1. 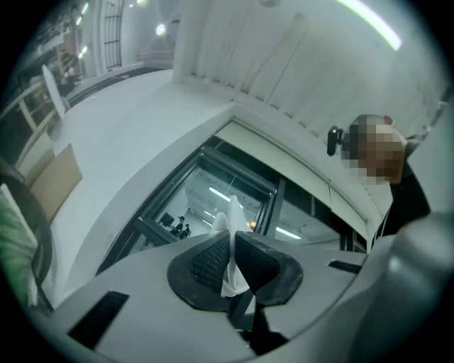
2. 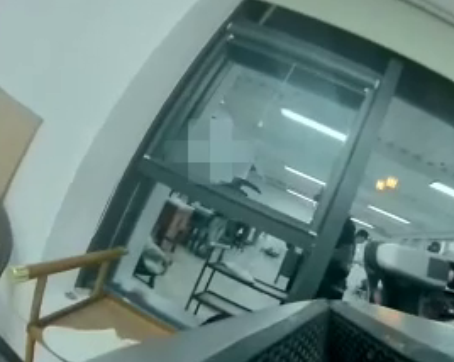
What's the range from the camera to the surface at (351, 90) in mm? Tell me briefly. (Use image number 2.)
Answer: Somewhere near 1079 millimeters.
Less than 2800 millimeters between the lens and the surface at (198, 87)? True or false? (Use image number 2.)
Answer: true
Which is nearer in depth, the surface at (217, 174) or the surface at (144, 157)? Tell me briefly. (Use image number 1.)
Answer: The surface at (144, 157), I think.
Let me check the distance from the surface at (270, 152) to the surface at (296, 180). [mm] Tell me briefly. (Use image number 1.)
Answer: Approximately 437 millimeters.
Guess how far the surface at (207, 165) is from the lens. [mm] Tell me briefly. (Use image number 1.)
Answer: Roughly 1018 millimeters from the viewpoint.
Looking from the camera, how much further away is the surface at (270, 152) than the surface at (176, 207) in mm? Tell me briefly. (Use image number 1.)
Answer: 356 millimeters farther.
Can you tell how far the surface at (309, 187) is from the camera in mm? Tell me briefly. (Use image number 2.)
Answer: 1159 millimeters, roughly.
